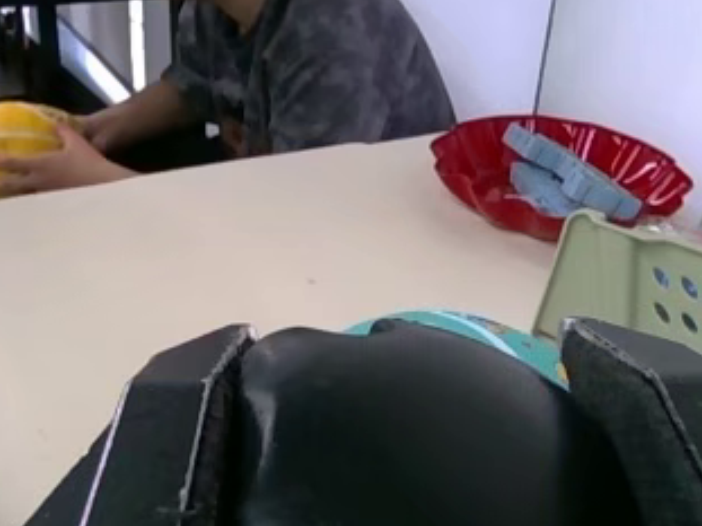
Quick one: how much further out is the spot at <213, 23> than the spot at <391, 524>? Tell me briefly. 1366mm, approximately.
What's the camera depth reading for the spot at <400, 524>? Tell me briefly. Looks like 69mm.
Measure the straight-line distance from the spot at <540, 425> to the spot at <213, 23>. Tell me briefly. Around 1435mm.
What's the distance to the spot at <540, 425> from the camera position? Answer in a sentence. It's roughly 79mm from the lens.
